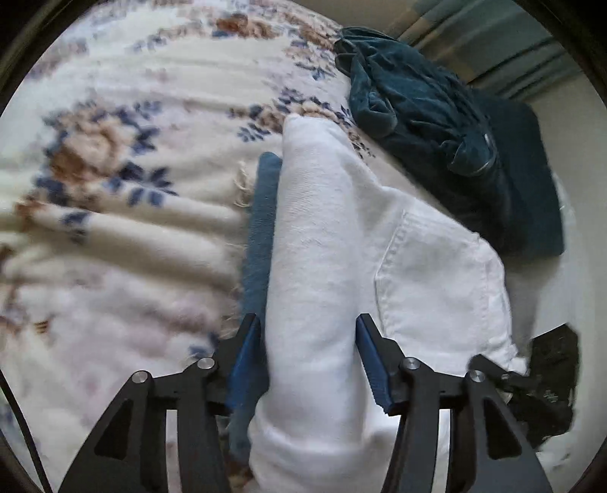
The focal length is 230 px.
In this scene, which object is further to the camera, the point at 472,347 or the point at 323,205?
the point at 472,347

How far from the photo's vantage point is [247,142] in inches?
9.97

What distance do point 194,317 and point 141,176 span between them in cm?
14.9

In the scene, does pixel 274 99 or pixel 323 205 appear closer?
pixel 323 205

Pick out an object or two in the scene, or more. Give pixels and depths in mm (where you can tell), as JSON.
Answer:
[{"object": "back pocket", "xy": [436, 273]}, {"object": "bed", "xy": [114, 235], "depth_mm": 157}, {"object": "cream floral blanket", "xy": [95, 159]}, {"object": "pants", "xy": [315, 266], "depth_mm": 99}, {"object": "blue cloth", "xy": [262, 228]}]

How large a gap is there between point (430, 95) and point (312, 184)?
54.3 cm

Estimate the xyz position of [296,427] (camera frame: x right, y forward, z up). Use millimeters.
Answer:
(-3, 75, -68)

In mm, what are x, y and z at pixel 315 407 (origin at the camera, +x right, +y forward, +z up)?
(4, 78, -59)

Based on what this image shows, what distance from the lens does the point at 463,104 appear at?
1.351 ft

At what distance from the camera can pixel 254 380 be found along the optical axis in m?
0.090

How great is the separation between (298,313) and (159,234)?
15.8 cm

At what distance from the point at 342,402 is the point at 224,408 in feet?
0.164

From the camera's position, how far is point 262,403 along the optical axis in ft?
0.278

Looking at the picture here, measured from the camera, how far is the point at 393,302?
138mm

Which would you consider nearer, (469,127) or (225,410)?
(225,410)

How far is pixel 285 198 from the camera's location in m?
0.113

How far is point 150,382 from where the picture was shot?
5.9 centimetres

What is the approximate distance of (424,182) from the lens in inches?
17.43
